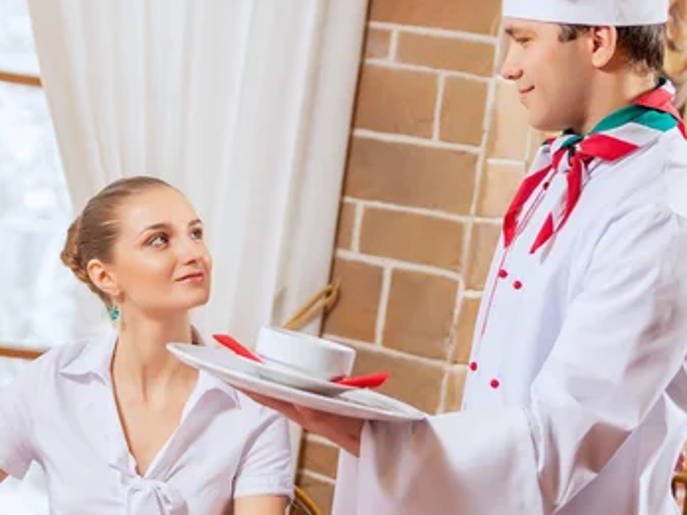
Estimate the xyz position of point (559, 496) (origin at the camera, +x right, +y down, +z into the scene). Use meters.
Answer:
(0.22, 0.25, 1.76)

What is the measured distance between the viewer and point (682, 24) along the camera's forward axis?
3.95 meters

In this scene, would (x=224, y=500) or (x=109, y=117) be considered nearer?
(x=224, y=500)

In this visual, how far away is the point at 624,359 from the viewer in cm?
175

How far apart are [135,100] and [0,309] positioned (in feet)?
1.67

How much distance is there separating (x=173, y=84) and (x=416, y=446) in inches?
58.6

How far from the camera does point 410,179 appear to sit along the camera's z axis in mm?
3152

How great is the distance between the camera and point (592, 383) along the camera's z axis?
1.75m

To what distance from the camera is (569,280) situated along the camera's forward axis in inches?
75.7

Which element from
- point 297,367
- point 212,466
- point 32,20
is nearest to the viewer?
point 297,367

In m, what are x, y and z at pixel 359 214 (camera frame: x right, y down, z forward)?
(0.03, -0.08, 3.20)

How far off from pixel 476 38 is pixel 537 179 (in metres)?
1.01

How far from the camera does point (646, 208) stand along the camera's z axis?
1833 millimetres

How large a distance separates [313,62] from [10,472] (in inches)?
40.2

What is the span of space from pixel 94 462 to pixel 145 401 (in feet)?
0.39

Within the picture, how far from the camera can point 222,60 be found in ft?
10.2

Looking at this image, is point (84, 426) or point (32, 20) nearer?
point (84, 426)

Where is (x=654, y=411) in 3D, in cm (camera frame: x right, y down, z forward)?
(34, 17, 188)

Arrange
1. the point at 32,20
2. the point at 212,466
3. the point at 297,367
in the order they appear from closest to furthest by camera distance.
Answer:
1. the point at 297,367
2. the point at 212,466
3. the point at 32,20

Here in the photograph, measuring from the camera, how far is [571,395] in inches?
68.8

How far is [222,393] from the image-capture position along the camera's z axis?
2.45 metres

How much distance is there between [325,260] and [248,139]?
28cm

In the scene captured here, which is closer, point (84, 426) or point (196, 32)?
point (84, 426)
